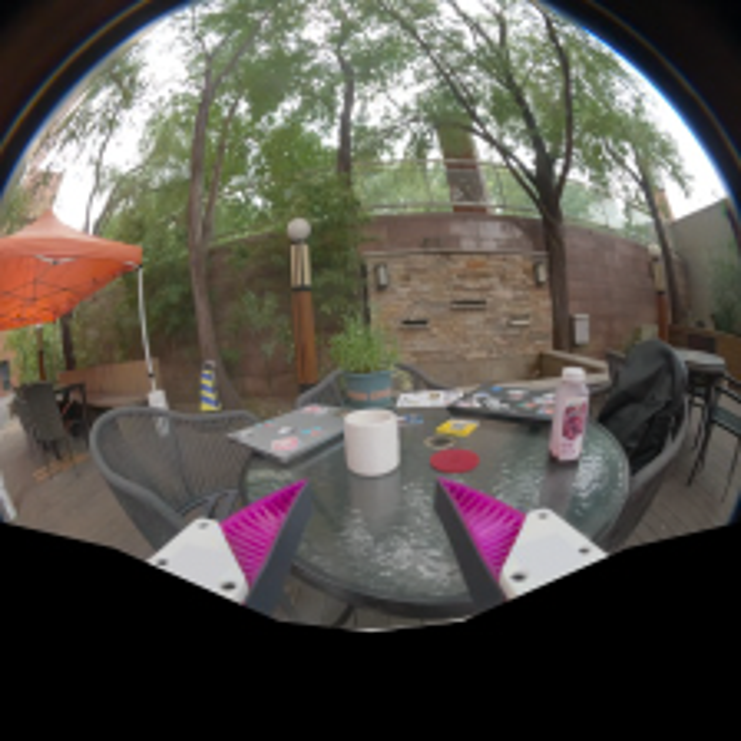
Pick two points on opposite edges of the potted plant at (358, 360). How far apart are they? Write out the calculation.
Real size ≈ 18.2 cm
Edges: (332, 360), (395, 360)
Size in the image = 395 - 332 = 63 px
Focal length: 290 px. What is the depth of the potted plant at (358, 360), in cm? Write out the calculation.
Distance = focal length · real size / size in the image = 290 · 18.2 / 63 = 83.8 cm
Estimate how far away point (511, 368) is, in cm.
344.0
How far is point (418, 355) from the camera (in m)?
3.498
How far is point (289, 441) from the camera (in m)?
0.590
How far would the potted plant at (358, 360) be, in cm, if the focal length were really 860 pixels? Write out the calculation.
Distance = focal length · real size / size in the image = 860 · 18.2 / 63 = 248.4 cm
